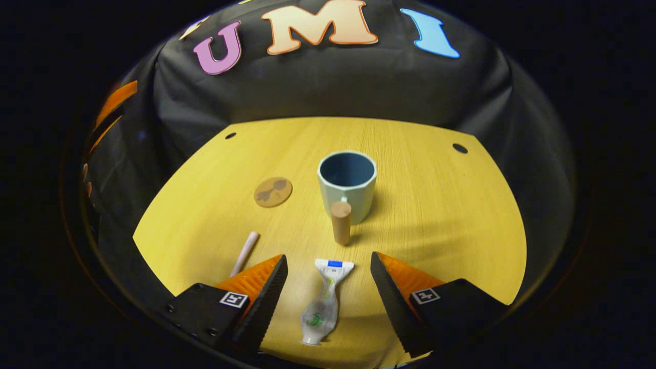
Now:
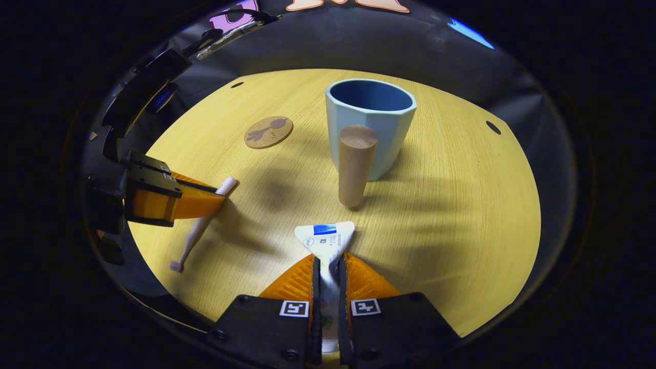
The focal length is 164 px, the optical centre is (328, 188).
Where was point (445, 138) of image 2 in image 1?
[412, 176]
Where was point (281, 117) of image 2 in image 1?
[281, 178]
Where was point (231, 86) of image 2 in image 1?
[225, 136]
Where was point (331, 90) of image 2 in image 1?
[319, 169]
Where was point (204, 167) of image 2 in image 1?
[224, 221]
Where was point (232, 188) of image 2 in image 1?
[256, 239]
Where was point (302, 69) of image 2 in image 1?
[287, 120]
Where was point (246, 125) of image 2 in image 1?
[252, 185]
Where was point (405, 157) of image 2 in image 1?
[378, 200]
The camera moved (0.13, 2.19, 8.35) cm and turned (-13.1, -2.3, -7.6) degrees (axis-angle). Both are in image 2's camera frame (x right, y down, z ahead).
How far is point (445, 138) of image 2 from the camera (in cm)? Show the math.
In image 1: (412, 176)
Lens distortion: too large to triangulate
Estimated depth ≈ 21.0 cm
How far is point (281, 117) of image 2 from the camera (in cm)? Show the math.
In image 1: (281, 178)
Lens distortion: too large to triangulate
Estimated depth ≈ 25.8 cm
